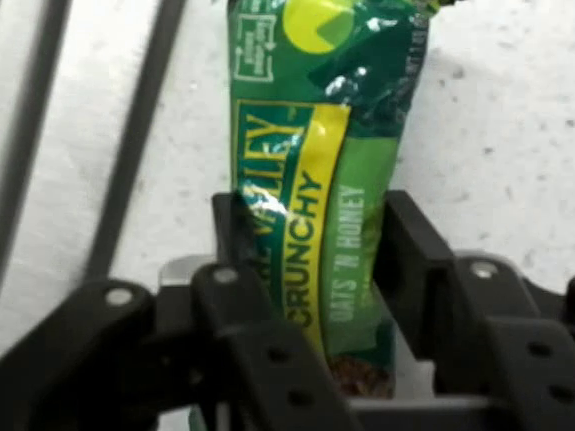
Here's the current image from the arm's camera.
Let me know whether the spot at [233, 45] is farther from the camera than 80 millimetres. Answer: Yes
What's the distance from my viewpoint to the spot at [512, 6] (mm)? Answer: 194 millimetres
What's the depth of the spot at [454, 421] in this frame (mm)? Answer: 97 millimetres
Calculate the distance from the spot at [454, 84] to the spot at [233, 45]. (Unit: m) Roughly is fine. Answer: 0.07 metres
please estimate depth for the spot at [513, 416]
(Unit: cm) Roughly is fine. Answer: 9 centimetres
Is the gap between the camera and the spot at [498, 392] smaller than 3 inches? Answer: No
